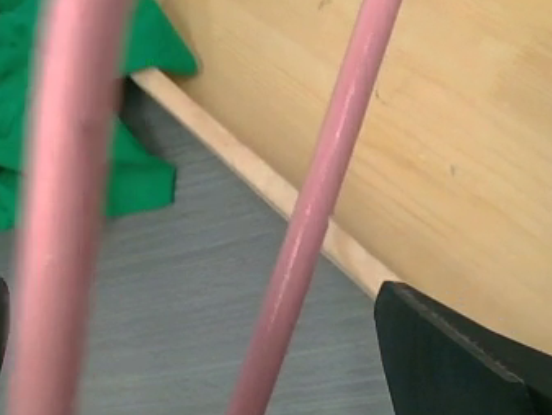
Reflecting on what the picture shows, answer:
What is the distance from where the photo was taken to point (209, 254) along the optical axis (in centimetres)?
45.2

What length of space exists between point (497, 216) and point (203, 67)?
24.2 cm

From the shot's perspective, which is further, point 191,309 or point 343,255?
point 191,309

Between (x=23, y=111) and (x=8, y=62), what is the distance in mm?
44

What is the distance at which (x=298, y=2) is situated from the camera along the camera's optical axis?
0.491 meters

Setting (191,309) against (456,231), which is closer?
(456,231)

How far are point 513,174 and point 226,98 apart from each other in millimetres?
206

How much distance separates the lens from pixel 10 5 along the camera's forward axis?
0.557m

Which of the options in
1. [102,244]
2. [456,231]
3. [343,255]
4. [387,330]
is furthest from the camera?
[102,244]

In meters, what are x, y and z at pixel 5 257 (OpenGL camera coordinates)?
(-0.223, -0.041, -0.505)

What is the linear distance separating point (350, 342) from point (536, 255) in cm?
11.9

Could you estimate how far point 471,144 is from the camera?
417 millimetres

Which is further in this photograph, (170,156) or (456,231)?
(170,156)

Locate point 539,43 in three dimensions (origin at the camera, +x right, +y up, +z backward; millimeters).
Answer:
(165, 104, -425)

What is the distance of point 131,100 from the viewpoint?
1.696ft

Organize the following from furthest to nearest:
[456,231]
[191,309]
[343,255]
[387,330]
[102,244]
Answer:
[102,244] > [191,309] > [456,231] > [343,255] > [387,330]

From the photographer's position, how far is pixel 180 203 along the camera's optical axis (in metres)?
0.472

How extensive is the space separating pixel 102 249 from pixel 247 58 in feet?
0.602

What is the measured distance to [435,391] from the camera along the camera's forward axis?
11.5cm

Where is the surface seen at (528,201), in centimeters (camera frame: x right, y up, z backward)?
(14.7, 0.3, -39.6)

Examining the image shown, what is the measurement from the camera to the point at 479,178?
1.341 feet

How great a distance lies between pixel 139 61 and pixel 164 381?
22.7 centimetres

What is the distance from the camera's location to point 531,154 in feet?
1.327
